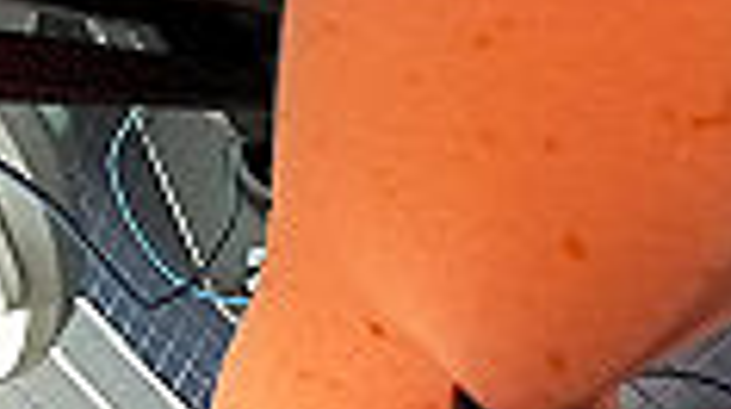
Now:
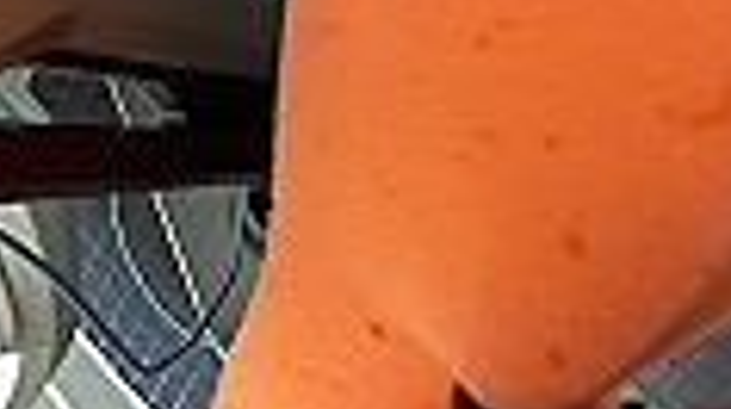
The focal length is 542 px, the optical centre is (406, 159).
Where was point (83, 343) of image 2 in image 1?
[89, 312]
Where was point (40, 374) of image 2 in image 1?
[46, 337]
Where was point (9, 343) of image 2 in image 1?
[15, 300]
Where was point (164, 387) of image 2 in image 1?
[169, 353]
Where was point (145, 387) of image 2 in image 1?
[151, 353]
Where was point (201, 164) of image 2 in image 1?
[186, 83]
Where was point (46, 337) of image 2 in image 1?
[51, 292]
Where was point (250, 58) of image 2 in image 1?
out of view
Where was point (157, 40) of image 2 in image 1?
out of view
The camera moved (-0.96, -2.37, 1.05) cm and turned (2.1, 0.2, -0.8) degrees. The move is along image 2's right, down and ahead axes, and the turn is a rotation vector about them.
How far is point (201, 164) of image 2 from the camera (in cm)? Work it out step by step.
In image 1: (186, 83)
Lens distortion: small
Without the rotation = (186, 83) rotated by (-2.1, -0.2, 0.8) degrees = (186, 100)
Parallax in y = 100 - 164 = -64 px
Pixels from centre = 100 - 159 = -59 px
Depth = (focal length * move down - pixels from centre * move ahead) / parallax = (542 * (-2.37) - (-59) * 1.05) / (-64) = (-1284.54 - (-61.95)) / (-64) = -1222.59 / (-64) = 19.1 cm
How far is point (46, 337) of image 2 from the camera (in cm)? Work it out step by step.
In image 1: (51, 292)
Lens distortion: small
Without the rotation = (51, 292) rotated by (-2.1, -0.2, 0.8) degrees = (43, 309)
Parallax in y = 309 - 337 = -28 px
Pixels from centre = 309 - 159 = 150 px
Depth = (focal length * move down - pixels from centre * move ahead) / parallax = (542 * (-2.37) - 150 * 1.05) / (-28) = (-1284.54 - 157.5) / (-28) = -1442.04 / (-28) = 51.5 cm
